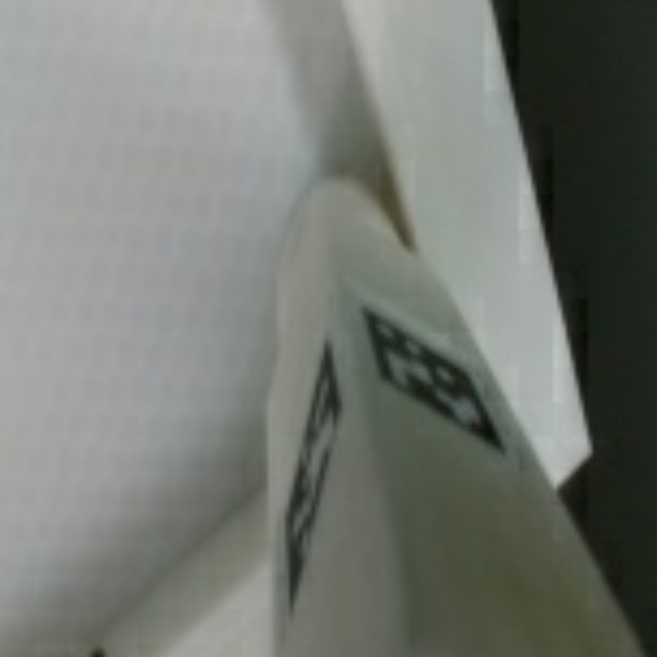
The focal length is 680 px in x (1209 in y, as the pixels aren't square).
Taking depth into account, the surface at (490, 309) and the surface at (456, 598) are eleven centimetres apart.
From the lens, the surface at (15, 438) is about eighteen centimetres away.
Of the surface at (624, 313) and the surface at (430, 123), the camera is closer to the surface at (430, 123).
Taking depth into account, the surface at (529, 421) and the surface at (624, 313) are five centimetres apart.
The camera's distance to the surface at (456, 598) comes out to six centimetres.
